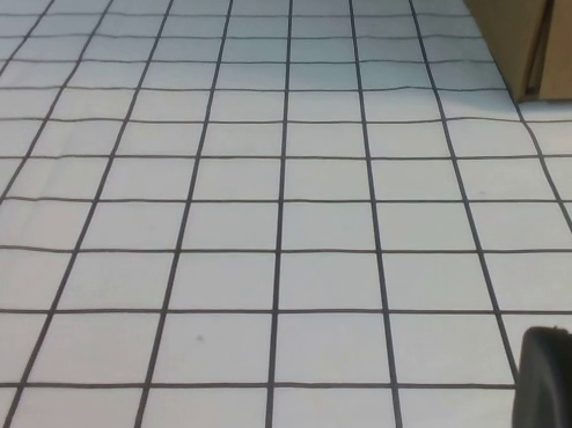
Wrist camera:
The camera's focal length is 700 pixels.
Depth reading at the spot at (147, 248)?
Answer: The camera is 13.4 inches from the spot at (147, 248).
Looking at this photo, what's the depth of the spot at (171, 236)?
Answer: Roughly 13.6 inches from the viewpoint.
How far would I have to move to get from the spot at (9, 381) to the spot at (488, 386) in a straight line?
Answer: Best guess: 7.3 inches.
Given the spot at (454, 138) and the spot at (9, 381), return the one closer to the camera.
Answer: I'd say the spot at (9, 381).
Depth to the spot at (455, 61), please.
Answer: 19.0 inches from the camera.
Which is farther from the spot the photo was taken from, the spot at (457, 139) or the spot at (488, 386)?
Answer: My answer is the spot at (457, 139).
